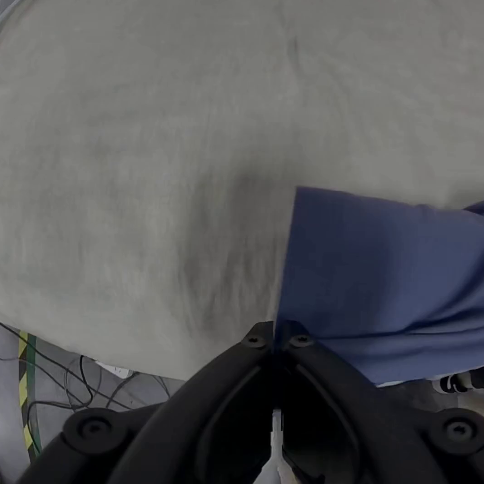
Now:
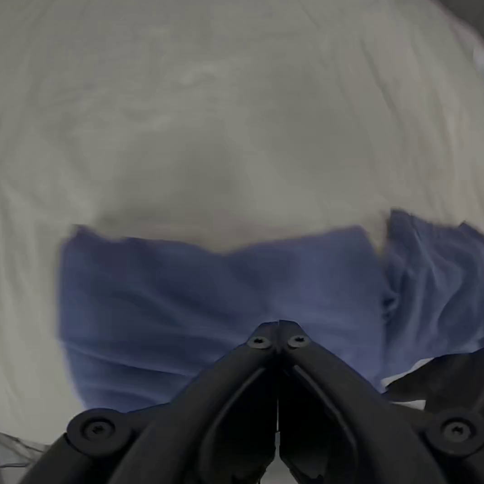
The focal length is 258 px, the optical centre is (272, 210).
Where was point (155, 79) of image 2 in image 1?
[445, 38]
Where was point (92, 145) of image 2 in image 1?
[422, 64]
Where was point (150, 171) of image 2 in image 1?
[472, 101]
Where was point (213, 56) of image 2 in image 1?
[472, 39]
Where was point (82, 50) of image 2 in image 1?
out of view
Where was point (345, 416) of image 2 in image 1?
on the gripper
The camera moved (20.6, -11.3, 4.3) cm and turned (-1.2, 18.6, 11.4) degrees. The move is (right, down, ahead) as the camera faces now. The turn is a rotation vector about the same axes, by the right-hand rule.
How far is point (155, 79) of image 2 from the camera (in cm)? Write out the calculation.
Match in image 1: (445, 38)
Lens distortion: too large to triangulate
Depth ≈ 22.8 cm
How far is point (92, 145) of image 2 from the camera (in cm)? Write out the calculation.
Match in image 1: (422, 64)
Lens distortion: too large to triangulate
Depth ≈ 19.0 cm
